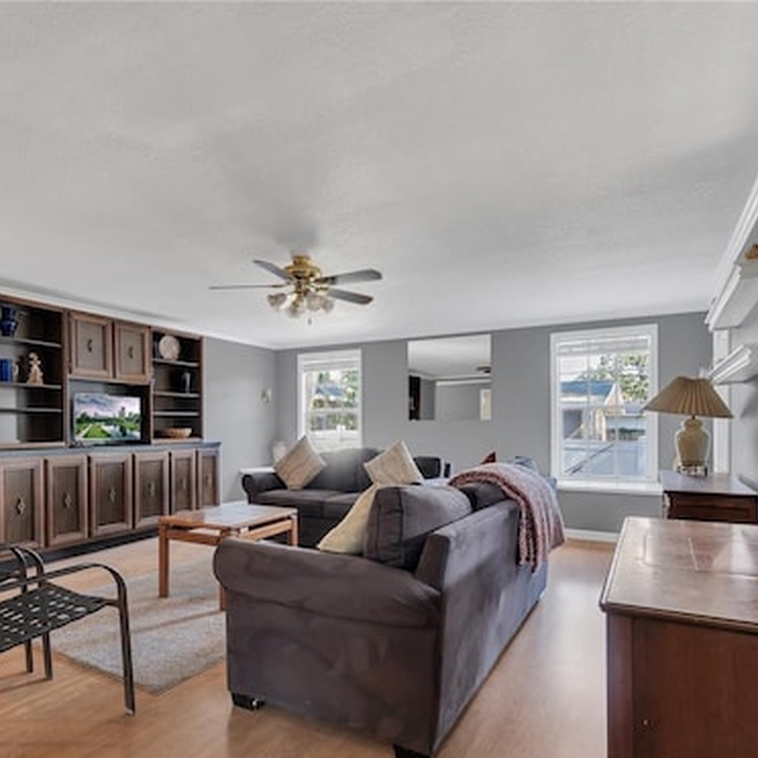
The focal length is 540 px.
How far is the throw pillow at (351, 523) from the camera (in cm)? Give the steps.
Opposite edges: (378, 486), (322, 551)
True size ≈ 34.4 cm
Apparent size = √((378 − 322)² + (551 − 486)²) = 86 px
Distance from the camera = focal length × true size / apparent size = 540 × 34.4 / 86 = 216.0 cm
